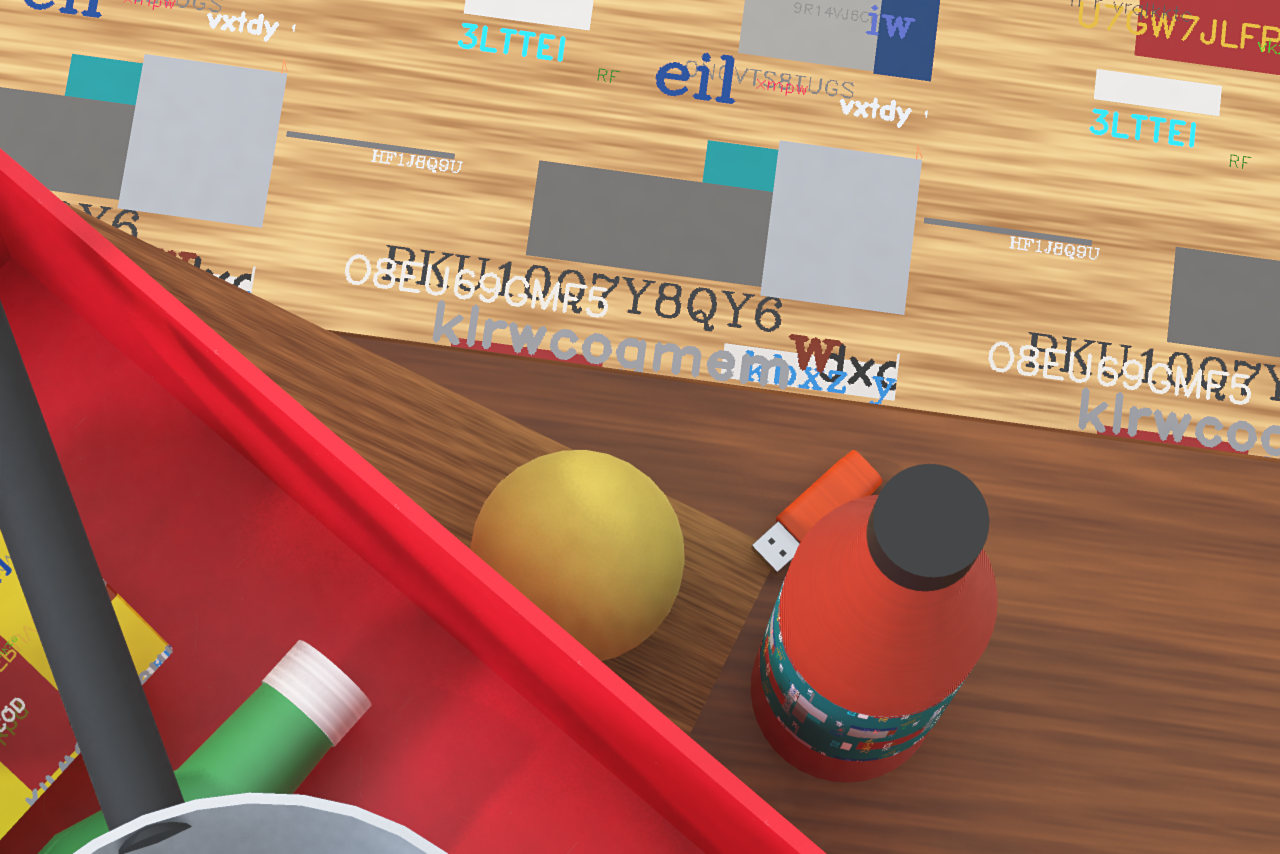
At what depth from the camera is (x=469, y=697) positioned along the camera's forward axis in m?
1.143

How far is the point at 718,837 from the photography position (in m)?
1.093

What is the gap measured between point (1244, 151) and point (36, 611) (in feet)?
3.300

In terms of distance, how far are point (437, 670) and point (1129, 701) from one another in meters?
0.221

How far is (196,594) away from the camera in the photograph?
1.148 m

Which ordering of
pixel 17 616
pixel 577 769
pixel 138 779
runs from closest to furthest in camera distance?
pixel 138 779 → pixel 17 616 → pixel 577 769

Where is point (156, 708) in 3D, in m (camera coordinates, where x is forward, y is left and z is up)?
(1.138, 0.152, -0.089)

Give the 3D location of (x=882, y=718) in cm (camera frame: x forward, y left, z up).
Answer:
(103.6, -6.9, -8.3)

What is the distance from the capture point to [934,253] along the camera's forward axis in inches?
72.52

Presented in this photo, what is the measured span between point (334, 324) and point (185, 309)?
769mm

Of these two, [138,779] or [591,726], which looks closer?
[138,779]

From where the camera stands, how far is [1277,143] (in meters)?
1.865

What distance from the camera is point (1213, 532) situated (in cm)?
117.1

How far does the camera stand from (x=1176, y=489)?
1.174m

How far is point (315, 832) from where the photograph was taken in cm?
99.9

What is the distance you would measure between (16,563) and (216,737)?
118 millimetres
